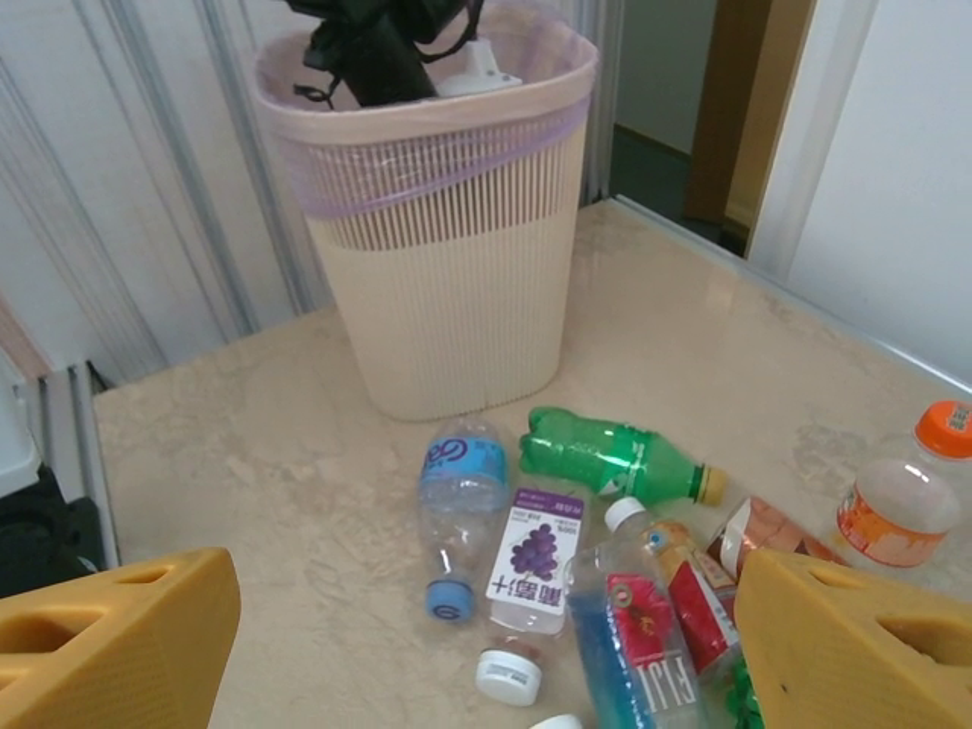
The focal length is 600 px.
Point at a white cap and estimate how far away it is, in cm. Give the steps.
Pixel: (508, 676)
Edge pixels: (477, 667), (538, 688)
Size in pixels = √((538 − 477)² + (688 − 667)²) = 65 px
True size ≈ 4.0 cm
Depth = focal length × true size / size in pixels = 600 × 4.0 / 65 = 36.9 cm
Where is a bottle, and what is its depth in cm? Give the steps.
Pixel: (618, 459)
Edge pixels: (522, 436), (724, 488)
Size in pixels = √((724 − 522)² + (488 − 436)²) = 209 px
True size ≈ 16.0 cm
Depth = focal length × true size / size in pixels = 600 × 16.0 / 209 = 45.9 cm
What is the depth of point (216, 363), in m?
0.67
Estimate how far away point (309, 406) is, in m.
0.60
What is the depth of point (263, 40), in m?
0.60
